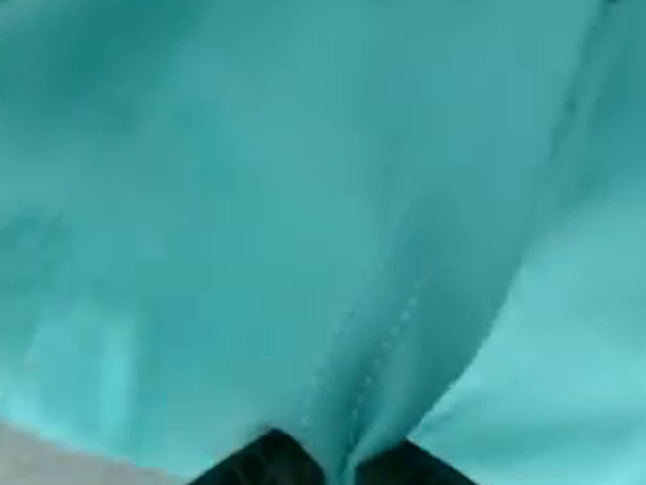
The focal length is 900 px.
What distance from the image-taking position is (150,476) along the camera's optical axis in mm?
209

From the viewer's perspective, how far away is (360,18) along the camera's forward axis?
0.158 meters

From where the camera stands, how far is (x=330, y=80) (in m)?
0.159

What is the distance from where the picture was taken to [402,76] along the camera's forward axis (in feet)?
0.518

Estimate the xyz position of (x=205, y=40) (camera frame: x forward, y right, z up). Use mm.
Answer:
(163, -21, 36)

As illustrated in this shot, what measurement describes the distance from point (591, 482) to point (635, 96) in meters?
0.073

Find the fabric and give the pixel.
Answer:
(410, 114)

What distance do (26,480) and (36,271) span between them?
0.067m

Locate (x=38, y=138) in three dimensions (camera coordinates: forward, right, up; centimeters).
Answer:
(16.8, -5.1, 1.9)

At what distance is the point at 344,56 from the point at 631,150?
5.4cm

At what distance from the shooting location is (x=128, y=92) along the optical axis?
0.167m

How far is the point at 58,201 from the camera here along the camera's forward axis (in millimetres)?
171

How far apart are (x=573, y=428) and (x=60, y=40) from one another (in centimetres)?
11.8

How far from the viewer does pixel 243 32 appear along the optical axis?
0.162m

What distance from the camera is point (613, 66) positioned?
15.7 centimetres
